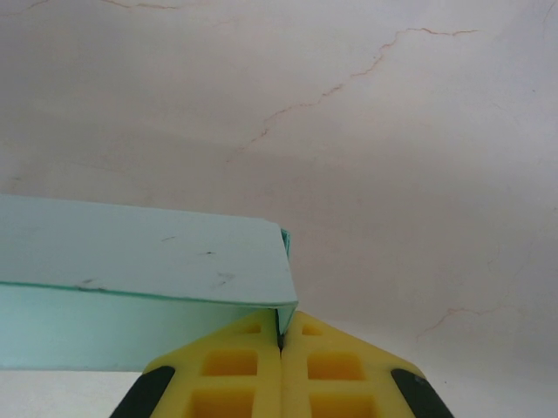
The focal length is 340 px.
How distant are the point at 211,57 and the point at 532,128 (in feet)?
0.804

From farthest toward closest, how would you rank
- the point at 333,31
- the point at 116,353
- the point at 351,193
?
the point at 333,31, the point at 351,193, the point at 116,353

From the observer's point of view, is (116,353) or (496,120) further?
(496,120)

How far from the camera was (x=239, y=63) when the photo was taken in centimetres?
23.0

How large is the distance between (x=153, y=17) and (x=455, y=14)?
23.5 cm

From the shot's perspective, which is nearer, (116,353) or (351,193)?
(116,353)

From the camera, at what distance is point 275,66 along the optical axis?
0.770ft

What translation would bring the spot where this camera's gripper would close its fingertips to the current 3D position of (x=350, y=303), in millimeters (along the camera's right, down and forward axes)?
(43, 23, 110)

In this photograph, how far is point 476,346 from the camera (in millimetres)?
211

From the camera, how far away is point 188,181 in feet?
0.674

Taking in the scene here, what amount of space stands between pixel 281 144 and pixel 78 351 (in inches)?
6.20

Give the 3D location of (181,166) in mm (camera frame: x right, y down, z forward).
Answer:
(-58, -26, 207)

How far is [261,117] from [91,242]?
165 millimetres

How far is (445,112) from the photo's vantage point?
9.83 inches

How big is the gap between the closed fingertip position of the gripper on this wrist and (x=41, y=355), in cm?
7.9

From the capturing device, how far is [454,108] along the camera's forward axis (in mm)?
252

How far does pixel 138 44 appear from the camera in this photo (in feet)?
0.725

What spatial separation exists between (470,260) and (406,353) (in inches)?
2.98

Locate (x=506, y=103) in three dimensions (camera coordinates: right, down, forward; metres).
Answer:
(0.177, -0.082, 0.262)

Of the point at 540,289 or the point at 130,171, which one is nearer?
the point at 130,171

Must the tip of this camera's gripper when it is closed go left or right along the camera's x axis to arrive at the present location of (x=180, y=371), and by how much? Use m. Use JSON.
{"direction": "left", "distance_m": 0.019}

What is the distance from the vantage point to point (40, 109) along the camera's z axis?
0.657 feet

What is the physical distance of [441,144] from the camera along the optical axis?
243 millimetres

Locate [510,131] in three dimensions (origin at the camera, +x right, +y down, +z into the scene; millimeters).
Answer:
(176, -58, 256)

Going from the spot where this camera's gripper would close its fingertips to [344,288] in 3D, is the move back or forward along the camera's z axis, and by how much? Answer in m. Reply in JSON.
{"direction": "forward", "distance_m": 0.112}

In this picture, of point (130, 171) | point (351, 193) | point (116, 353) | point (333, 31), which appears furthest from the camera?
point (333, 31)

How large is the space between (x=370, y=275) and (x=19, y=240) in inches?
7.13
